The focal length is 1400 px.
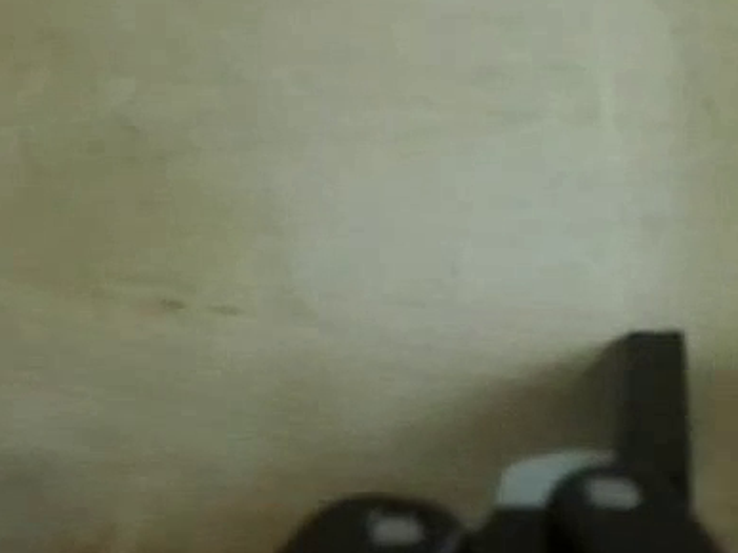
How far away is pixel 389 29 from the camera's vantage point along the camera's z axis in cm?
15.4

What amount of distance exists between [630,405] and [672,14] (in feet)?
0.144

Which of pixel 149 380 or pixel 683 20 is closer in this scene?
pixel 683 20

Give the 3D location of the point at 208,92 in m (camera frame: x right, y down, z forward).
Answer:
(-0.017, -0.020, 0.159)

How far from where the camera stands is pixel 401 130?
6.22 inches

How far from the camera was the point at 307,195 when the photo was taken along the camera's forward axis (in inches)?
6.37

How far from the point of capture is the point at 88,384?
0.172m

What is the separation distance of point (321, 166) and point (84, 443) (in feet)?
0.147

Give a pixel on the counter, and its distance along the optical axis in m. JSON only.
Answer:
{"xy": [75, 56], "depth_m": 0.159}

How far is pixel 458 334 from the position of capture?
166 mm

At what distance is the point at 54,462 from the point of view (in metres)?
0.176

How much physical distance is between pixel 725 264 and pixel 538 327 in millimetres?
23

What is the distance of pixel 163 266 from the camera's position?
0.166m

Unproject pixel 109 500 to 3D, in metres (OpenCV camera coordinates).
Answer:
(-0.030, 0.027, 0.177)

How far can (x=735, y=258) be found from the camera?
0.159 meters
